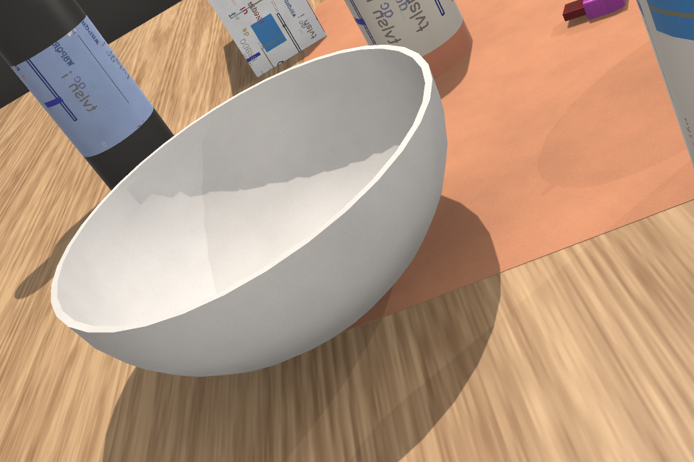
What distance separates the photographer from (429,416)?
0.259 m

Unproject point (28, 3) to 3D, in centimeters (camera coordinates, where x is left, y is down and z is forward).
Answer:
(19.6, -14.0, 49.0)

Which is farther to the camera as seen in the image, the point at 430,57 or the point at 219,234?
the point at 430,57

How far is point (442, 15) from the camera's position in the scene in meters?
0.451

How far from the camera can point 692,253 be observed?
0.843ft

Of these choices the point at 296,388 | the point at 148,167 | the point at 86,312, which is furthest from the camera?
the point at 148,167

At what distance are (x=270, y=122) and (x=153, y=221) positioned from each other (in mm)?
76

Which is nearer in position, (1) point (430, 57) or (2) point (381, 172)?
(2) point (381, 172)

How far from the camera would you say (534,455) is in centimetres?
22.7

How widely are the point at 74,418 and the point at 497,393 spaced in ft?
0.697

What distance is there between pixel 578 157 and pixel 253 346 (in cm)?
15.8

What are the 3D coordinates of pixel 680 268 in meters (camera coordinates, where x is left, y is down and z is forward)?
(-0.107, 0.012, 0.254)

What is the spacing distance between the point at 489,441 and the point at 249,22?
450 millimetres

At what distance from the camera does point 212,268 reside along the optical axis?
0.385m

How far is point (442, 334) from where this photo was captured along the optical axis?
28.7 centimetres

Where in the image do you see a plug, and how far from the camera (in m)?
(591, 8), 0.415 m

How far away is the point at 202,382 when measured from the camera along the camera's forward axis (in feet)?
1.112

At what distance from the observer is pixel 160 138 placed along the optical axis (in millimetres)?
554
